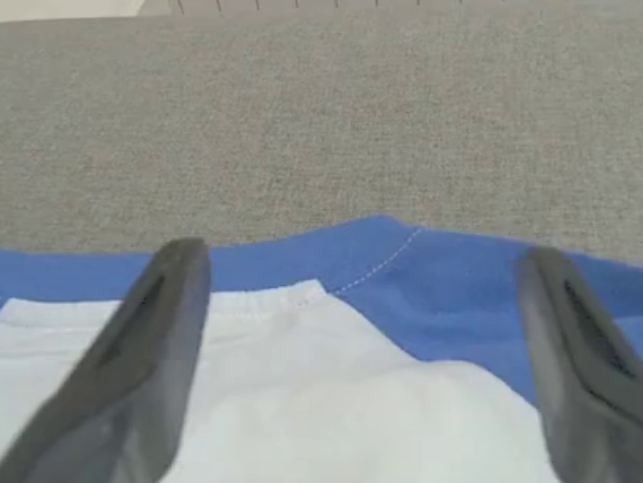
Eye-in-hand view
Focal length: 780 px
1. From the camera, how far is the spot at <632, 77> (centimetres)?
29.8 centimetres
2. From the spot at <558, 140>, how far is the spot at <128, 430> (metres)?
0.228 metres
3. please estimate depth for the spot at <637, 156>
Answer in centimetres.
26.4 centimetres
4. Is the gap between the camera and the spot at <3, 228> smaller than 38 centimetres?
yes
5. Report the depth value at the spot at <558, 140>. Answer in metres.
0.274 metres
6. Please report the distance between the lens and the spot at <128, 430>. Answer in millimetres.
80 millimetres
